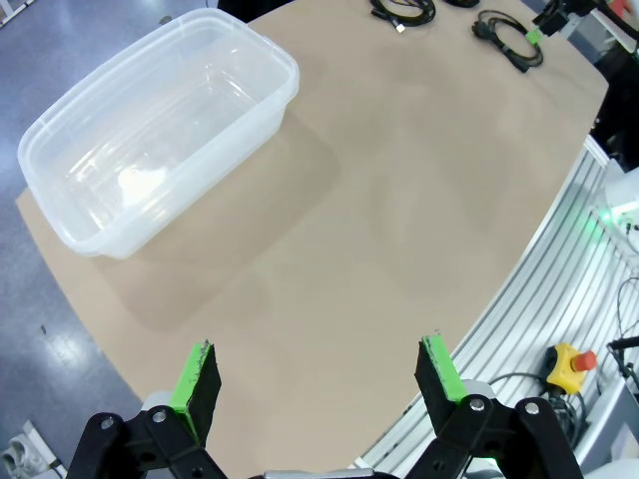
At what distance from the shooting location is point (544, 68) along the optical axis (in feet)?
2.077

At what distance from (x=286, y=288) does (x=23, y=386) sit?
1.467 m

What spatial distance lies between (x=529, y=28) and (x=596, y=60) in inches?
103.22

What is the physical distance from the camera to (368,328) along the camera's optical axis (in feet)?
1.413

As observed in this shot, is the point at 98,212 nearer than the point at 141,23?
Yes

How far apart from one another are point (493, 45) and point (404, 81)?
0.282m

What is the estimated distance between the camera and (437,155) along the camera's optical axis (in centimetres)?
51.5

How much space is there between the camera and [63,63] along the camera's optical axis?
1.523 meters

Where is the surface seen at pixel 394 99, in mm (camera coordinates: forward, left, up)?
(536, -120, 233)

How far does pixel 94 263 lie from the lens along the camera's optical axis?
16.11 inches

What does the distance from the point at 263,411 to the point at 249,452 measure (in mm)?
55

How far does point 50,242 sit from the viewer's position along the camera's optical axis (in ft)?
1.336

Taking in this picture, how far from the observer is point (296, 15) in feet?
1.877

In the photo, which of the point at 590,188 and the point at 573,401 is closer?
the point at 573,401

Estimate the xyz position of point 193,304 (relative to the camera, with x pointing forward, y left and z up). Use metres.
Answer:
(0.413, 0.151, -0.071)

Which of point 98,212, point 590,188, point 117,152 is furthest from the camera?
point 590,188

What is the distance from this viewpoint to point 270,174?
472mm
